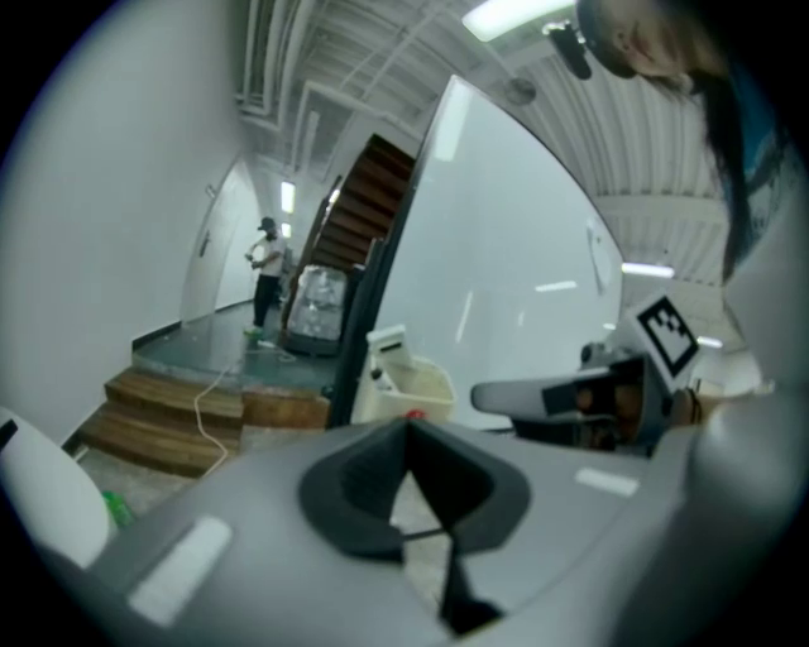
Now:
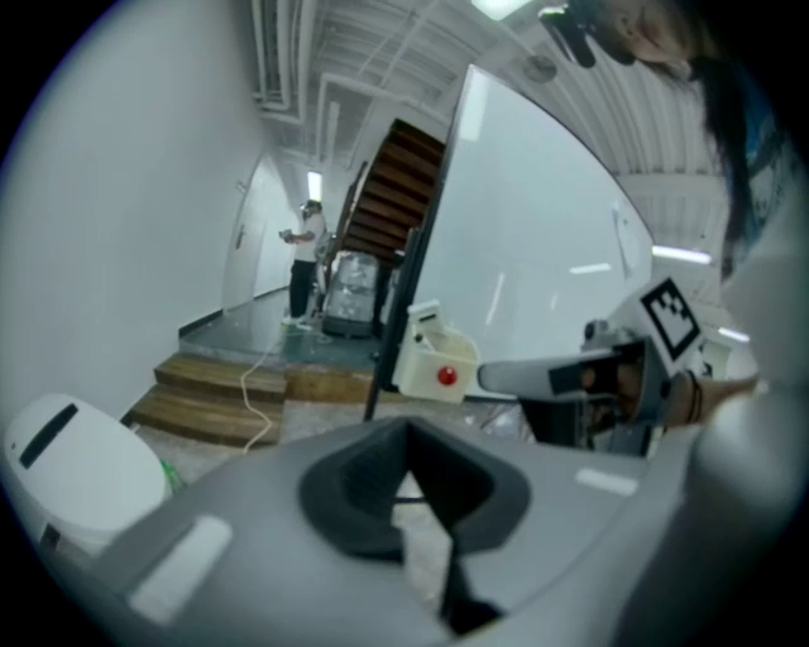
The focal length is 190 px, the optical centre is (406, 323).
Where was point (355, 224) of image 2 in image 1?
[326, 238]
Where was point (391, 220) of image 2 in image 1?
[362, 236]
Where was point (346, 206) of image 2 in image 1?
[318, 220]
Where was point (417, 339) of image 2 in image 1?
[375, 375]
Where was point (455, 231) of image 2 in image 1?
[425, 246]
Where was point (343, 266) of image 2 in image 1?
[310, 280]
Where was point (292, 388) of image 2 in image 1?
[250, 413]
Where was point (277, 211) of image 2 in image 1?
[246, 219]
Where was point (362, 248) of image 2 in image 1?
[331, 263]
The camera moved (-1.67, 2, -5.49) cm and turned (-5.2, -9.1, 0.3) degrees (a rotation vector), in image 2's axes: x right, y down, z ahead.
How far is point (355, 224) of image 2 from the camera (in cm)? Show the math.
In image 1: (326, 238)
Lens distortion: too large to triangulate
Depth by eye ≈ 262.7 cm
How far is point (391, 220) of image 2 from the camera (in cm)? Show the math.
In image 1: (362, 236)
Lens distortion: too large to triangulate
Depth by eye ≈ 261.4 cm
